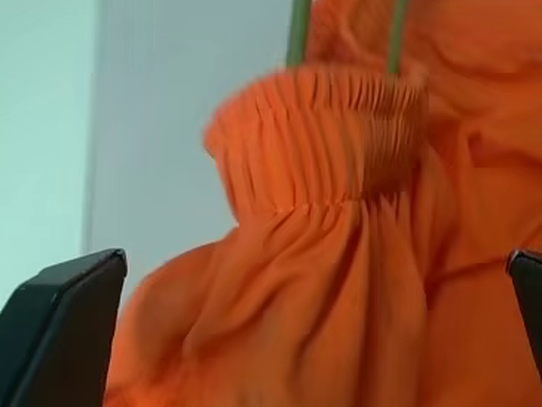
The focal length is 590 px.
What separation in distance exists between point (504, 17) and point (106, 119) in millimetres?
274

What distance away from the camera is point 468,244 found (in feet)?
0.85

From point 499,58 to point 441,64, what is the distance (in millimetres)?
28

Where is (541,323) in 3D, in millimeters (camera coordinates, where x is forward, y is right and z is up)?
(96, 44, -20)

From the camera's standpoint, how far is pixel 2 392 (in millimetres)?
61

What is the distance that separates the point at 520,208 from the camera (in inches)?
10.26

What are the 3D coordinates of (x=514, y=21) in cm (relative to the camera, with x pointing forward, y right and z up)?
(29.5, 12.0, 9.0)

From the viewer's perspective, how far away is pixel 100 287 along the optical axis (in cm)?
8.8

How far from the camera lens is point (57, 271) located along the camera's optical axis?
85 millimetres

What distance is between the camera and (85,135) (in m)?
0.44

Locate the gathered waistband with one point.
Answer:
[322, 158]

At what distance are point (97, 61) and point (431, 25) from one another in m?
0.28

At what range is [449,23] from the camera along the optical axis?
309mm

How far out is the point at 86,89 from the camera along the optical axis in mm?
462
